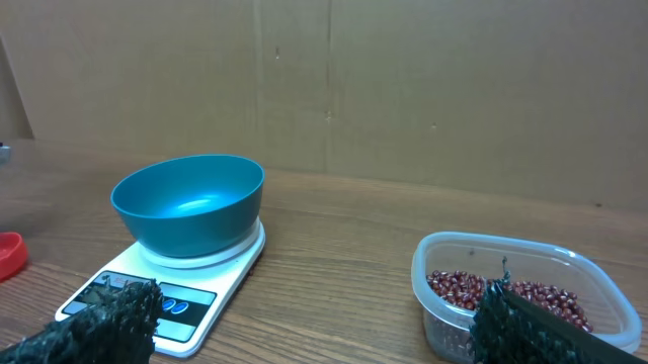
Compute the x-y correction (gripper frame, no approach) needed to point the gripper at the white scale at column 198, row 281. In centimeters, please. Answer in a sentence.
The gripper should go 13 cm to the left and 17 cm down.
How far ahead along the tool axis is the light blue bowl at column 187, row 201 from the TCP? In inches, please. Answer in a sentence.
The approach depth from the fingertips to the light blue bowl at column 187, row 201 is about 13 in.
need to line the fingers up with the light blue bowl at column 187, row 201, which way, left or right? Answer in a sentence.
Measured against the claw, the light blue bowl at column 187, row 201 lies left.
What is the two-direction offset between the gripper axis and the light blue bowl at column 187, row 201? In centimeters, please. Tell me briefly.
Go 18 cm to the left and 14 cm down.
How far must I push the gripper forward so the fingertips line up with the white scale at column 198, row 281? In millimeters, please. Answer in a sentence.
The fingertips would draw even with the white scale at column 198, row 281 after a forward move of 195 mm.
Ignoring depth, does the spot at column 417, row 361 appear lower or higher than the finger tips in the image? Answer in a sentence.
The spot at column 417, row 361 is lower in the image.
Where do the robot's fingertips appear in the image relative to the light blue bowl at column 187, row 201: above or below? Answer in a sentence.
The robot's fingertips appear below the light blue bowl at column 187, row 201 in the image.
